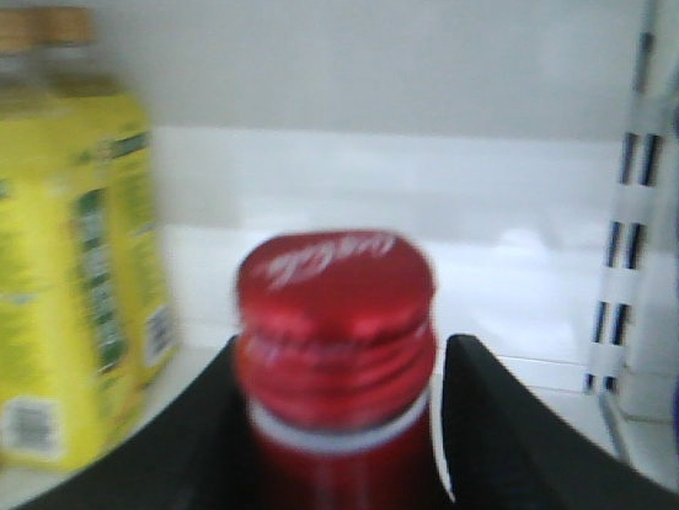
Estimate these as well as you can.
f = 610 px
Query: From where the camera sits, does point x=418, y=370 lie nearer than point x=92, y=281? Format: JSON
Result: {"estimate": true}
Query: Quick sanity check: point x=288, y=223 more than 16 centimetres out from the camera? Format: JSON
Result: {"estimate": true}
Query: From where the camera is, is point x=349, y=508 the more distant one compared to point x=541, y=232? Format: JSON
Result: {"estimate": false}
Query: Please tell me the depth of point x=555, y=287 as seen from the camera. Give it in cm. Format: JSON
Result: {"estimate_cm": 35.9}
